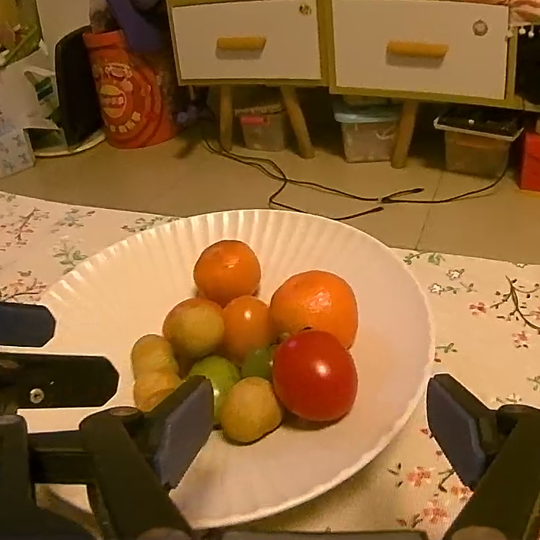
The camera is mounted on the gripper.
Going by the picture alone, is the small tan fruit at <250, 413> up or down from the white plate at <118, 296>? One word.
down
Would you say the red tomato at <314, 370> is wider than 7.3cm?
no
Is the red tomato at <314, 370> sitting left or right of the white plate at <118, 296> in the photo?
right
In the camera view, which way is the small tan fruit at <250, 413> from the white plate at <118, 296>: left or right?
right
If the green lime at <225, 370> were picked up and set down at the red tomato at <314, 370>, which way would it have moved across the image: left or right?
right
